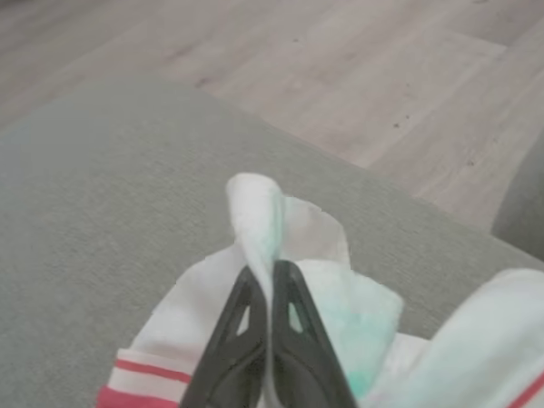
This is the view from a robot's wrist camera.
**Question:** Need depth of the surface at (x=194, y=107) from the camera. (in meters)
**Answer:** 0.387 m

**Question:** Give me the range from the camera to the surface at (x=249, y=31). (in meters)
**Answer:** 1.201 m

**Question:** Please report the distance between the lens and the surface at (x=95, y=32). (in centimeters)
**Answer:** 137.1 cm

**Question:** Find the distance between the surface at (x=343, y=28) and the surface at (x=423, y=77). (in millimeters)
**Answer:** 284 mm

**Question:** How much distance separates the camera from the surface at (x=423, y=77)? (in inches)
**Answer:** 37.0 in

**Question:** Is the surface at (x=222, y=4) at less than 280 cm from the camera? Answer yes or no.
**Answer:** Yes

